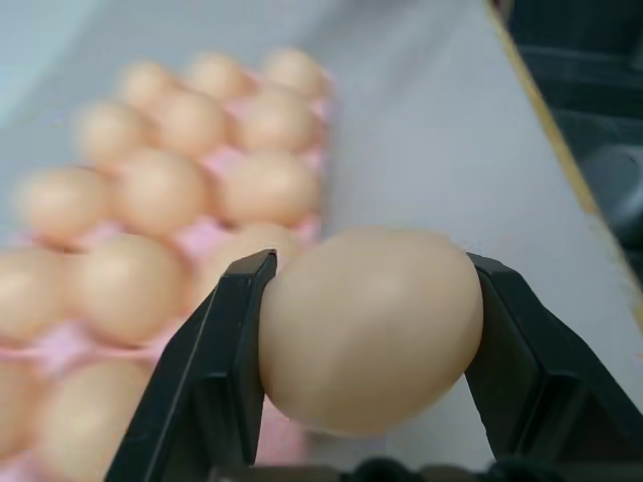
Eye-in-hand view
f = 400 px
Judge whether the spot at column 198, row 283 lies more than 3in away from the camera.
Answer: yes
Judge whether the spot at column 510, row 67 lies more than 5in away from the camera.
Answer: yes
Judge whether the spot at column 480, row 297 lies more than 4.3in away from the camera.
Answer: no
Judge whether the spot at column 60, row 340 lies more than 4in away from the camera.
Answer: yes
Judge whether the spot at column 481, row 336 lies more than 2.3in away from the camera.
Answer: yes
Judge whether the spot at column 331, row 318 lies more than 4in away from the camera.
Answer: no
